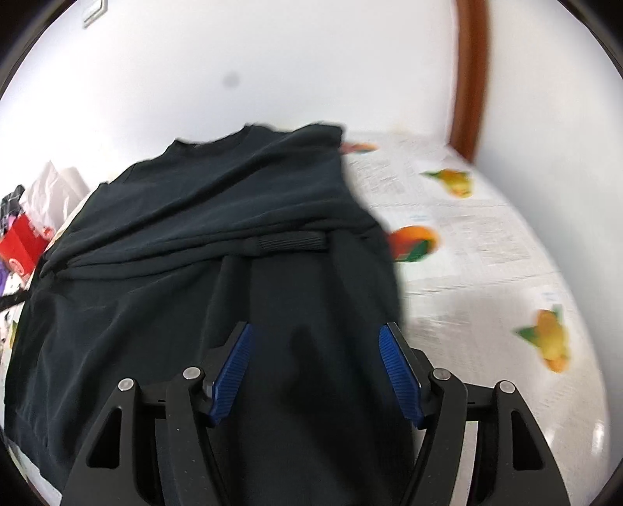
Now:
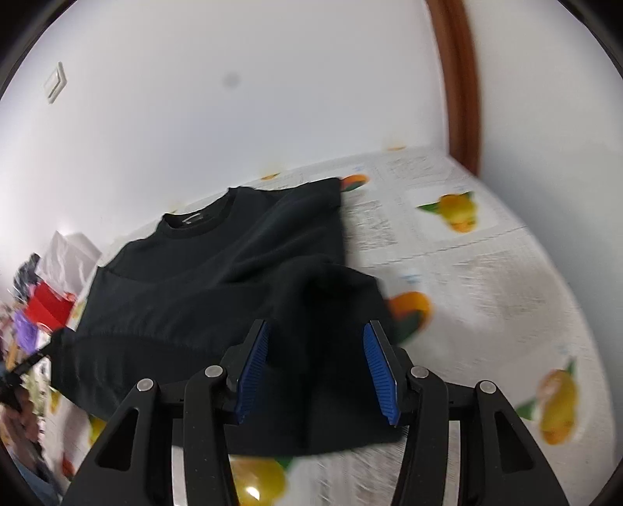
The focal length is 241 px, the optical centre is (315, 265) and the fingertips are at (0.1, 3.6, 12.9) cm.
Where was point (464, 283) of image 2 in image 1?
[463, 230]
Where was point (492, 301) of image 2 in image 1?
[487, 246]
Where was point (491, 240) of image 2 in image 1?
[485, 207]
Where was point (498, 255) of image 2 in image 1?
[491, 218]
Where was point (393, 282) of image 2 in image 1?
[399, 218]
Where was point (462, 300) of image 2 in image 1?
[462, 241]
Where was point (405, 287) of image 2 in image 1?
[410, 223]
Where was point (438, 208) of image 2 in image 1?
[440, 176]
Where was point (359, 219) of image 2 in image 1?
[369, 173]
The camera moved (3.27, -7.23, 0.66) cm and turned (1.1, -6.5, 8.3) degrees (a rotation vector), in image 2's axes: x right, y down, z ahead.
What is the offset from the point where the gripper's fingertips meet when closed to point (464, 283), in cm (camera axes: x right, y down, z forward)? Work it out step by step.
Match in image 1: (463, 230)
Lens distortion: too large to triangulate
Depth by eye ~ 19.0 cm
Right of the camera ~ 13.6 cm
Down from the camera ~ 1.6 cm
From the fingertips = (right, down, depth) - fingertips = (13.6, 1.6, 19.0) - (0.1, 3.6, 12.9) = (13.5, -2.0, 6.1) cm
Would closing now pinch that exact spot? no
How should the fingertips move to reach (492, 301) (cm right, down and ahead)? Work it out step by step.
Match in image 1: (487, 246)
Lens distortion: too large to triangulate
Depth by eye ~ 16.9 cm
Right of the camera ~ 15.6 cm
Down from the camera ~ 3.2 cm
From the fingertips = (right, down, depth) - fingertips = (15.6, 3.2, 16.9) - (0.1, 3.6, 12.9) = (15.5, -0.4, 4.0) cm
Would closing now pinch that exact spot? no
